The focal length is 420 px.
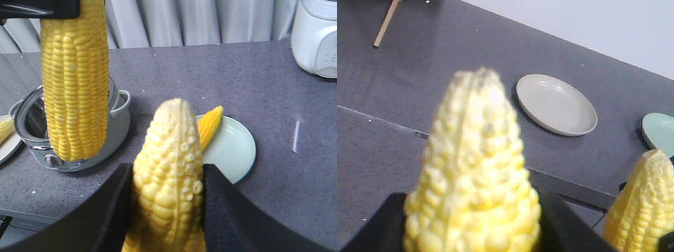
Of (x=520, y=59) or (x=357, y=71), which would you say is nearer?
(x=357, y=71)

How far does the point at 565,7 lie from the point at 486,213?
3.990 feet

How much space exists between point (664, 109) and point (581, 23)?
1.105 feet

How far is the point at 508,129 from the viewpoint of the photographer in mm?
96

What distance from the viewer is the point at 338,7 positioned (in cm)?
94.0

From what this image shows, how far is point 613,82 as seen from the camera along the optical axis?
1.207 m

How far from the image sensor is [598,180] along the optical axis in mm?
883

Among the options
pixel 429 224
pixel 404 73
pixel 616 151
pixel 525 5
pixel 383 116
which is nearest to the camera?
pixel 429 224

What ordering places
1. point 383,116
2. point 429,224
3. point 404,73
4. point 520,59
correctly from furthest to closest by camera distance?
1. point 520,59
2. point 404,73
3. point 383,116
4. point 429,224

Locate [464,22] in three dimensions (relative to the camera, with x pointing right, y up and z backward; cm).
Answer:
(-11.1, 27.8, -112.8)

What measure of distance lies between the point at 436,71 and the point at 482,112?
845mm

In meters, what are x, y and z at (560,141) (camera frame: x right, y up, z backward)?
(0.117, -0.033, -0.922)

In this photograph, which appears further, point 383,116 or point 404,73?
point 404,73

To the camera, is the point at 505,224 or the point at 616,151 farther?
the point at 616,151

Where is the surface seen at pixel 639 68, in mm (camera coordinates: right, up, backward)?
(405, 177, -1340)

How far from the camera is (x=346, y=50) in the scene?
838mm

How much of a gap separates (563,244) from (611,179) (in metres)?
0.843

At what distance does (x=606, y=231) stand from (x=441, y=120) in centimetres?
14.5

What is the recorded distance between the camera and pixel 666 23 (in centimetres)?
124.9

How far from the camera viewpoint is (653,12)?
4.038ft

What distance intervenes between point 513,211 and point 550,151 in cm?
79.5

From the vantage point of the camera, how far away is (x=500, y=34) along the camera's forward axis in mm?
1155

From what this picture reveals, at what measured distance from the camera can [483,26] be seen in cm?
115.6
